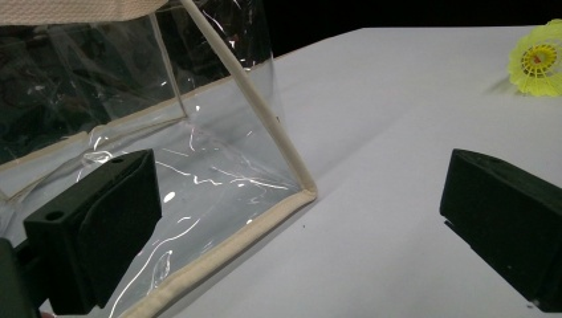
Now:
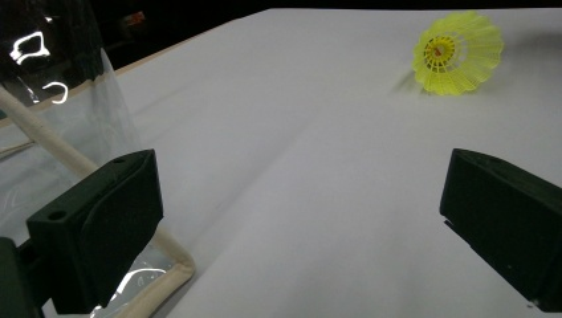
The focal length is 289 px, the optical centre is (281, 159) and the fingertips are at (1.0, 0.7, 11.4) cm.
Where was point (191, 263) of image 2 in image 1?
[315, 189]
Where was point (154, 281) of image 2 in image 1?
[290, 196]
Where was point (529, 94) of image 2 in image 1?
out of view
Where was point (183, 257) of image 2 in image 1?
[310, 184]
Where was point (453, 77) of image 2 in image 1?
[552, 81]
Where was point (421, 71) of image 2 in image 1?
[517, 74]
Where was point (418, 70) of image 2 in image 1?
[514, 73]
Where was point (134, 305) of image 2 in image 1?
[278, 207]
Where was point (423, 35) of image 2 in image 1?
[521, 41]
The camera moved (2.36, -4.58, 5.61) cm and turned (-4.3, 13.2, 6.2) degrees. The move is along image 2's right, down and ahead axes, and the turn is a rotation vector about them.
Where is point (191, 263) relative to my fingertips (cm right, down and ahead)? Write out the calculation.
Match in image 1: (315, 189)
Lens distortion: small
Without the rotation = (315, 189) rotated by (4.3, -13.2, -6.2) degrees = (250, 167)
Disparity in y = 167 - 263 = -96 px
Pixels from centre = 167 - 159 = 8 px
Depth = (focal length * move down - pixels from centre * move ahead) / disparity = (289 * (-4.58) - 8 * 5.61) / (-96) = (-1323.62 - 44.88) / (-96) = -1368.5 / (-96) = 14.3 cm
Right of the camera = (x - centre x) * depth / focal length = (191 - 281) * 14.3 / 289 = -4.5 cm
Down from the camera = (y - centre y) * depth / focal length = (263 - 159) * 14.3 / 289 = 5.1 cm
From the fingertips = (right, down, depth) - fingertips = (-4.5, 5.1, 14.3) - (1.0, 0.7, 11.4) = (-5.5, 4.4, 2.9) cm
Would closing now pinch that exact spot? no
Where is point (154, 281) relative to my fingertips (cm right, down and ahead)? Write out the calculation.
Match in image 1: (290, 196)
Lens distortion: small
Without the rotation = (290, 196) rotated by (4.3, -13.2, -6.2) degrees = (226, 177)
Disparity in y = 177 - 281 = -104 px
Pixels from centre = 177 - 159 = 18 px
Depth = (focal length * move down - pixels from centre * move ahead) / disparity = (289 * (-4.58) - 18 * 5.61) / (-104) = (-1323.62 - 100.98) / (-104) = -1424.6 / (-104) = 13.7 cm
Right of the camera = (x - centre x) * depth / focal length = (154 - 281) * 13.7 / 289 = -6.0 cm
Down from the camera = (y - centre y) * depth / focal length = (281 - 159) * 13.7 / 289 = 5.8 cm
From the fingertips = (right, down, depth) - fingertips = (-6.0, 5.8, 13.7) - (1.0, 0.7, 11.4) = (-7.0, 5.1, 2.3) cm
Would closing now pinch that exact spot? no
